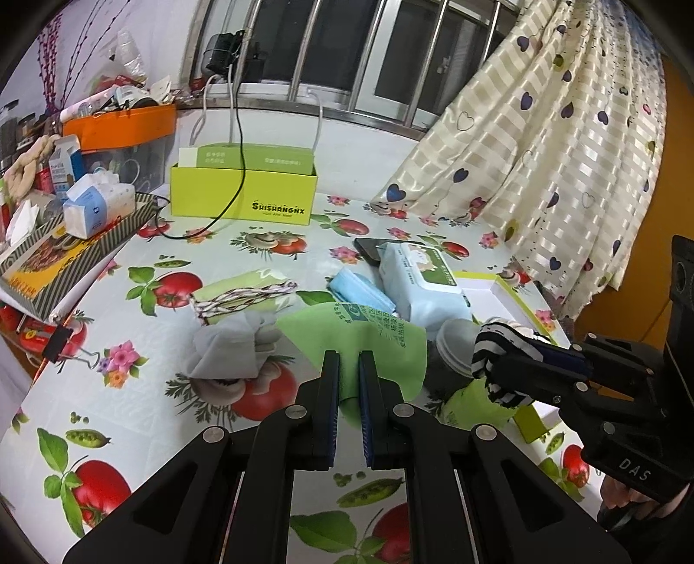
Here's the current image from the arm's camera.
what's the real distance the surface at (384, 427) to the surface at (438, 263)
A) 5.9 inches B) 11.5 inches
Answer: B
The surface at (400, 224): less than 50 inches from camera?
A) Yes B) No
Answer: A
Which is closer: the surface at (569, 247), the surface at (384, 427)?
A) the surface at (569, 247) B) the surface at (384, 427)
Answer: B
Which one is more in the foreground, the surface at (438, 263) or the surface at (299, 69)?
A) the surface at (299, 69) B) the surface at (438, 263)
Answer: B
